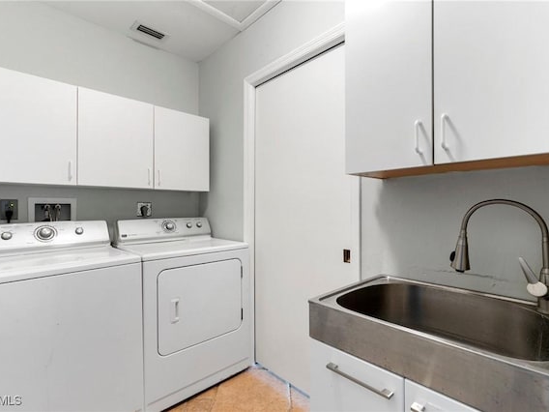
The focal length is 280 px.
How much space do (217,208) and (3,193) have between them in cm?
150

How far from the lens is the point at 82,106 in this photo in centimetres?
180

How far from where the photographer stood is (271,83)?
2.11m

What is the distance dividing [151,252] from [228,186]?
919 mm

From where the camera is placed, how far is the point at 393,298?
1.35m

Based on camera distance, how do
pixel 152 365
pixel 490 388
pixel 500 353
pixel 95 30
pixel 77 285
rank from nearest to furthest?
pixel 490 388 < pixel 500 353 < pixel 77 285 < pixel 152 365 < pixel 95 30

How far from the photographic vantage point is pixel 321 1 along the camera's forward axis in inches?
66.9

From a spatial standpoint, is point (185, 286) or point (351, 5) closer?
point (351, 5)

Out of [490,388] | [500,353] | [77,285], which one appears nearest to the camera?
[490,388]

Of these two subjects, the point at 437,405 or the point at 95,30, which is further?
the point at 95,30

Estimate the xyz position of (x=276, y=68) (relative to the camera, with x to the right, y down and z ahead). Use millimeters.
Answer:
(12, -980, 1984)

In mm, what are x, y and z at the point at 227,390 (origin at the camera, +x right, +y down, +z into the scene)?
(-330, 1278, 1925)

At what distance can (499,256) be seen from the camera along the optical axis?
1153 millimetres

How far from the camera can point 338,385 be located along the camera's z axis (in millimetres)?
1027

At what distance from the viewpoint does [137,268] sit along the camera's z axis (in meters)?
1.59

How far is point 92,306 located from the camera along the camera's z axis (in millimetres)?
1430

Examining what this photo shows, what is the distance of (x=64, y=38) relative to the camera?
2029 mm

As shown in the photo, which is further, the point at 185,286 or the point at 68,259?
the point at 185,286

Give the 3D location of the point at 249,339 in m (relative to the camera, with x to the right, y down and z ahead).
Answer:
(-0.20, 1.06, 2.20)

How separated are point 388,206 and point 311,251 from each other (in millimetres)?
590

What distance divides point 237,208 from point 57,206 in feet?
4.36

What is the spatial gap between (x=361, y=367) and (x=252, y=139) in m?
1.75

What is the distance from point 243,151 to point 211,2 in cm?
107
